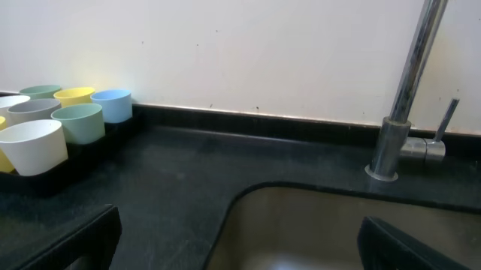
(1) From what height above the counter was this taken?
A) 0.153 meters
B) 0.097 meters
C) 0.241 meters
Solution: C) 0.241 meters
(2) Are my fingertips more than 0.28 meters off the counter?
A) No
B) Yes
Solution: A) No
